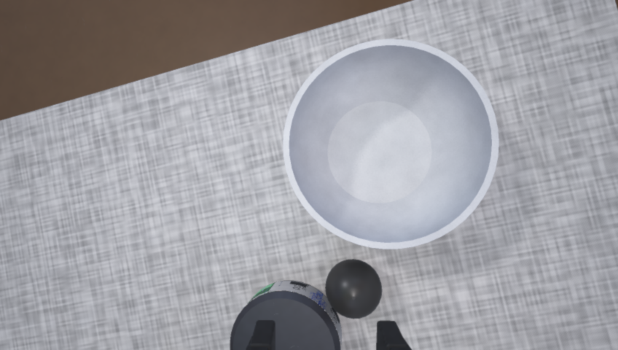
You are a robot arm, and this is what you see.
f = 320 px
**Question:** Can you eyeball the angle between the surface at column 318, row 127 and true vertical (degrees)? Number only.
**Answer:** 34

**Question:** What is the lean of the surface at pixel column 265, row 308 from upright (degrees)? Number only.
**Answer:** 90

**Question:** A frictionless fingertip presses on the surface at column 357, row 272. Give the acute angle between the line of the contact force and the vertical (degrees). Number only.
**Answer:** 50

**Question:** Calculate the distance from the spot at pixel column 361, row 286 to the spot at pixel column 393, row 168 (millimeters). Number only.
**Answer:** 97

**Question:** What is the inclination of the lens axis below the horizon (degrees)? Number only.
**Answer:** 82

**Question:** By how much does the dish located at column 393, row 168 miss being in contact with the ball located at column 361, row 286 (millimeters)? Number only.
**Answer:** 23

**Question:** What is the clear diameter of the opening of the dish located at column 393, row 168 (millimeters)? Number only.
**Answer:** 127

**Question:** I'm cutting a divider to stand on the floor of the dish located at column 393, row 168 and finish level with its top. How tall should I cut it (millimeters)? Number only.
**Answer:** 57

